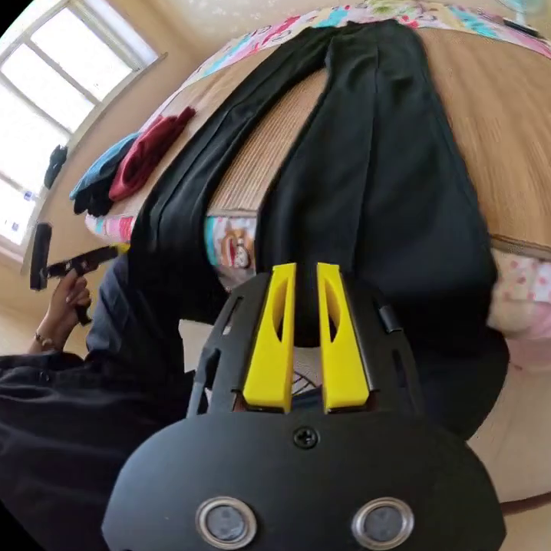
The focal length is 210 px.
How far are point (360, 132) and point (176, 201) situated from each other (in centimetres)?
31.6

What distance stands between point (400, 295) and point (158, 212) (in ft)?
1.383

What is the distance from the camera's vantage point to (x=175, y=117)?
1.653 ft

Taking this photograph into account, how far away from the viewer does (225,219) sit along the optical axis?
29.4 cm

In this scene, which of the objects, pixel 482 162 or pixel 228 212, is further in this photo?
pixel 228 212

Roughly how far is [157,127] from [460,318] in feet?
2.480

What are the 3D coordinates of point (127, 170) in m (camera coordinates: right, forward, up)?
(-0.409, 0.477, 0.275)

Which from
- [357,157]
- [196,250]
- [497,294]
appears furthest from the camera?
[196,250]

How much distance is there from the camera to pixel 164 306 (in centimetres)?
45.3

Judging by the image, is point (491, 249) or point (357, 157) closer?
point (491, 249)

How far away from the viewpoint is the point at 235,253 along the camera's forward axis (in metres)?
0.299

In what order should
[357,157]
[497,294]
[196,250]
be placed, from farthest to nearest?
1. [196,250]
2. [357,157]
3. [497,294]

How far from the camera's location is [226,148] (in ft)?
1.152

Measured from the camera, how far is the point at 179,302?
0.453 m

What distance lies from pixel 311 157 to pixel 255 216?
0.104 m

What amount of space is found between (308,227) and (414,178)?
0.126m

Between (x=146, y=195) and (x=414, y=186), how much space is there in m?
0.565

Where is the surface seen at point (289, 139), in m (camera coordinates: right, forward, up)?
(0.016, 0.293, 0.208)

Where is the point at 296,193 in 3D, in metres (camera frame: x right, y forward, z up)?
(0.023, 0.236, 0.094)

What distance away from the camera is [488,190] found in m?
0.139

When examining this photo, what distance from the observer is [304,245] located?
0.736 ft

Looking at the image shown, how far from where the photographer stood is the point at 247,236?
27.8 cm

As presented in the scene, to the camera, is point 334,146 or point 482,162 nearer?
point 482,162
